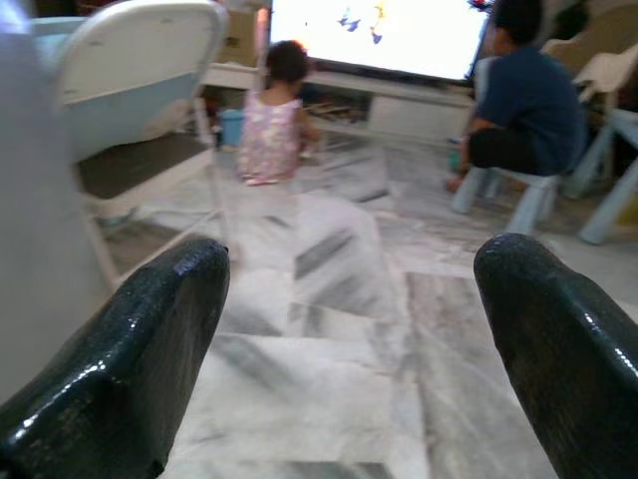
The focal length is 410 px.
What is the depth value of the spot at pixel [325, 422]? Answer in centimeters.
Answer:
Around 88.8 centimeters
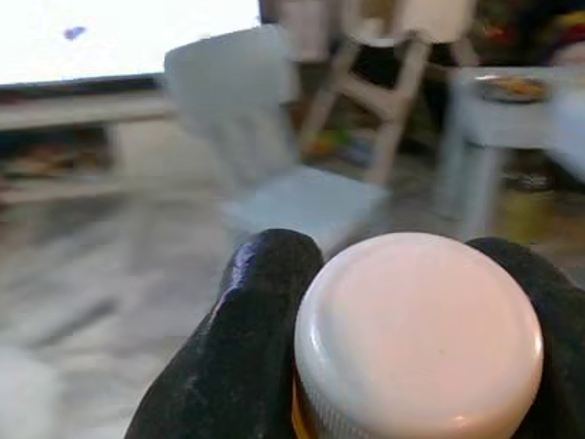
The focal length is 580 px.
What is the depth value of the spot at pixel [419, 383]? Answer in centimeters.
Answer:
Around 5.9 centimeters
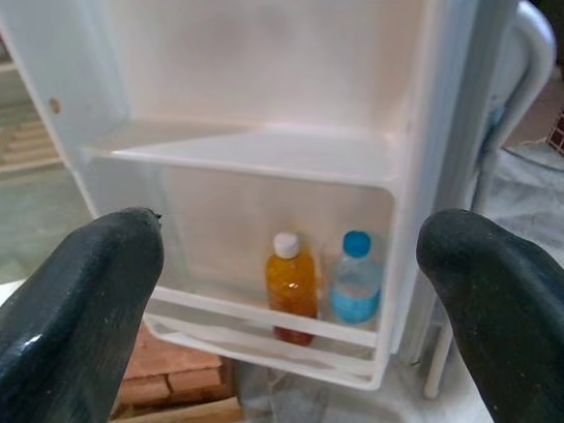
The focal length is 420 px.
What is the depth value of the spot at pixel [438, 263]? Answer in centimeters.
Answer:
Around 9.5 centimeters
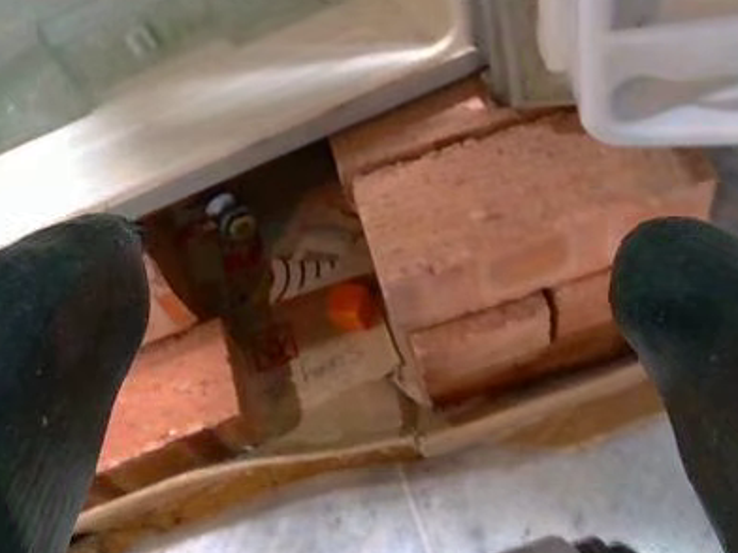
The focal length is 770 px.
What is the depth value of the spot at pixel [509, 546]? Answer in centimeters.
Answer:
Around 53.5 centimeters
